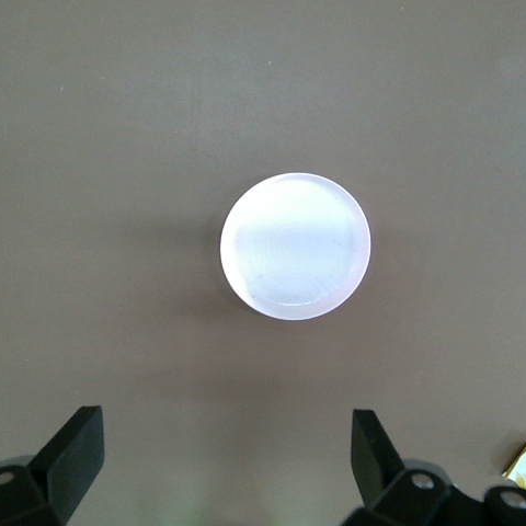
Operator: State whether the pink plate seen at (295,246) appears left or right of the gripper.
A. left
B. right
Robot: B. right
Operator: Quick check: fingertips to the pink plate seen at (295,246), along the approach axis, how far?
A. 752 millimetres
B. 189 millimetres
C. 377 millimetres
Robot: C. 377 millimetres
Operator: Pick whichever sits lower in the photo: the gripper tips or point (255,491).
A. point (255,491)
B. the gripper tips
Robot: A. point (255,491)
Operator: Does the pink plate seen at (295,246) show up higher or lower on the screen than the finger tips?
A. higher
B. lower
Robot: A. higher
